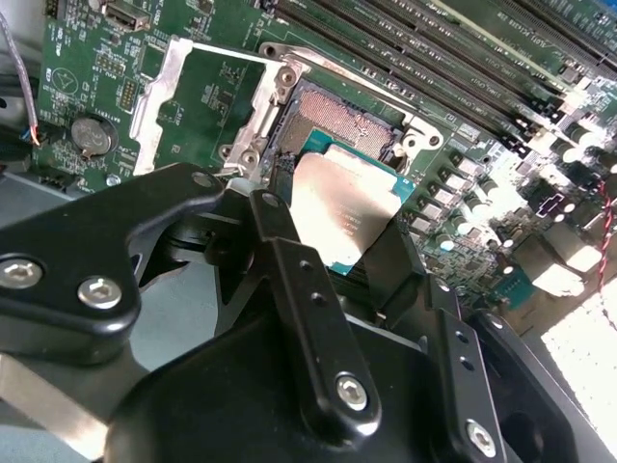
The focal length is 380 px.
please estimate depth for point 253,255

104 millimeters.

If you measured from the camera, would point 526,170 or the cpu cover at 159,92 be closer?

The cpu cover at 159,92.

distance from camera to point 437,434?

69 millimeters.

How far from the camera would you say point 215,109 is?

193 millimeters.

